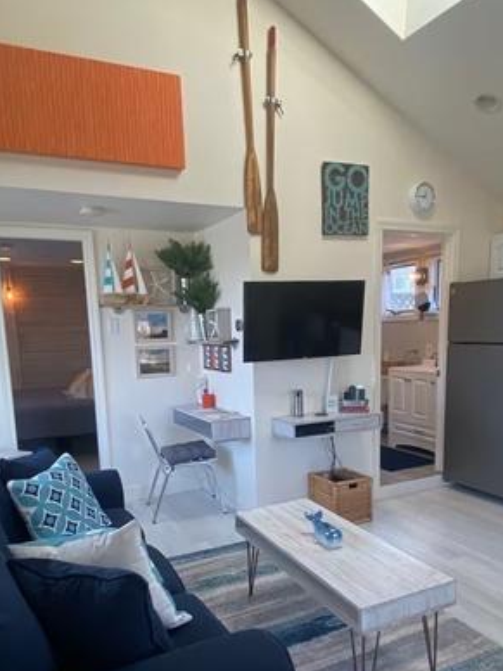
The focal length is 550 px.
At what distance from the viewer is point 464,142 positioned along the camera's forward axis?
430 centimetres

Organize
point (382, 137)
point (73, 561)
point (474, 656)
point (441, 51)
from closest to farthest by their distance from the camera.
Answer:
point (73, 561)
point (474, 656)
point (441, 51)
point (382, 137)

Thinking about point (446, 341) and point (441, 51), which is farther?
point (446, 341)

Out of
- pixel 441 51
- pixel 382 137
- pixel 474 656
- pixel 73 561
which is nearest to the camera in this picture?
pixel 73 561

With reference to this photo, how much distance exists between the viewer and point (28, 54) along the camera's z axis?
312 centimetres

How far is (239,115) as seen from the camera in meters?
3.78

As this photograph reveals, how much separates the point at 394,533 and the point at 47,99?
338 centimetres

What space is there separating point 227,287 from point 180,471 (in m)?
1.72

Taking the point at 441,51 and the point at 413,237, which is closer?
the point at 441,51

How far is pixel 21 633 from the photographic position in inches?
44.3

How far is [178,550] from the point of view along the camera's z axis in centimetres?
342

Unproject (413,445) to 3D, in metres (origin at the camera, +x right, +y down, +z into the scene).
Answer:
(1.82, 1.27, 5.96)

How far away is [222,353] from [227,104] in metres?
1.66

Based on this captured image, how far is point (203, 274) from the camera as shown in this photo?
4.27 metres

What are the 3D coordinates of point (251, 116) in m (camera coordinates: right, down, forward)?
(0.01, -1.38, 3.78)

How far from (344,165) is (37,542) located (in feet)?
10.9

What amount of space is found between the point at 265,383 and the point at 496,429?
185 cm

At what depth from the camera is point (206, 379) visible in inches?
175

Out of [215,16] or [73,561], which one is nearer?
[73,561]

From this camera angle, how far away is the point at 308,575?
2.09 meters

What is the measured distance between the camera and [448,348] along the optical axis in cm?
457

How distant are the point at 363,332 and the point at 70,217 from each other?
2291 mm

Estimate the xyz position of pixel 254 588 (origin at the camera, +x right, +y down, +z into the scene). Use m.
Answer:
(0.02, 1.41, 2.84)
